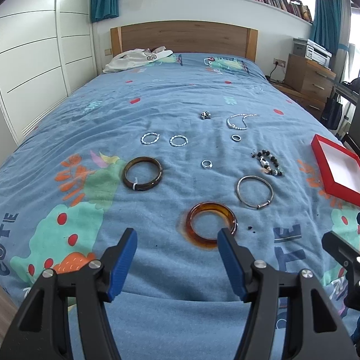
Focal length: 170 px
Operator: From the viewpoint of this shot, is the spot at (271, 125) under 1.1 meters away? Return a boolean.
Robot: true
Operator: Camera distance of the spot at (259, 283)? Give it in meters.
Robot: 0.062 meters, roughly.
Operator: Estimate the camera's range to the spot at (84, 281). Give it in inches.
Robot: Roughly 2.3 inches from the viewpoint.
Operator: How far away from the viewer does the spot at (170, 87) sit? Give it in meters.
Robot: It's roughly 0.666 meters from the lens.
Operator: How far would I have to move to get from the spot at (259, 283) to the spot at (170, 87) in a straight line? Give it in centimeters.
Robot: Around 75.9 centimeters, point to point.
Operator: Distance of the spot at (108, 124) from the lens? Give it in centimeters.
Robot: 42.3 centimeters or so.
